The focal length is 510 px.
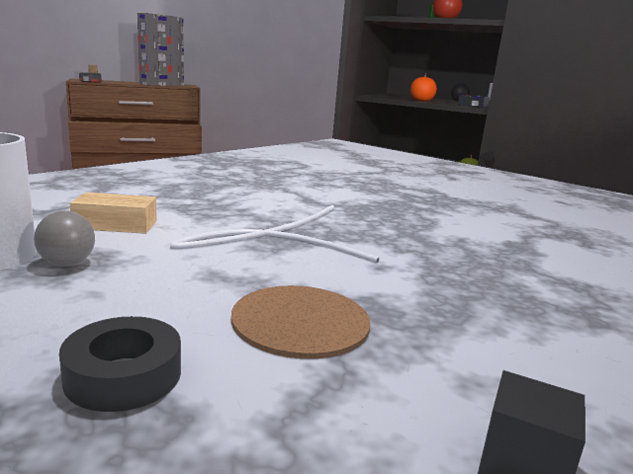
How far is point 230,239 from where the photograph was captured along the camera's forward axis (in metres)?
0.47

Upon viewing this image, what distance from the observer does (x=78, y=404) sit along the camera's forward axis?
0.24m

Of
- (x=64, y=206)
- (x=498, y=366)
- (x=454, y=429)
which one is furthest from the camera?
(x=64, y=206)

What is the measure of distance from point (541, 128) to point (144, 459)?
1.39m

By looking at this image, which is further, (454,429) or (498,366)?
(498,366)

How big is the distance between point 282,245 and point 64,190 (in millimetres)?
292

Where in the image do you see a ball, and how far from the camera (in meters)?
(64, 238), 0.367 meters

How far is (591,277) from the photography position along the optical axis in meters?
0.46

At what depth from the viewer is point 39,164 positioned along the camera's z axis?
2.38 m

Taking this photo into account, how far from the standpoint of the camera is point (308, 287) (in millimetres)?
381

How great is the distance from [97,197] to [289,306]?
243 mm

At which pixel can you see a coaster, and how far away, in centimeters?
(300, 322), 33.0 centimeters

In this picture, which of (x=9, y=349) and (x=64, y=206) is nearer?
(x=9, y=349)

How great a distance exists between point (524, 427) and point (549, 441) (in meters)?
0.01

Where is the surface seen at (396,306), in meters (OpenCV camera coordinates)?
(0.057, 0.050, 0.373)

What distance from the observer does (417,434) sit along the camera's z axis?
9.68 inches

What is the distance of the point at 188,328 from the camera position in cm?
31.9

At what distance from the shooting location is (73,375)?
0.24m

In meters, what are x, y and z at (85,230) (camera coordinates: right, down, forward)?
(-0.174, -0.005, 0.379)
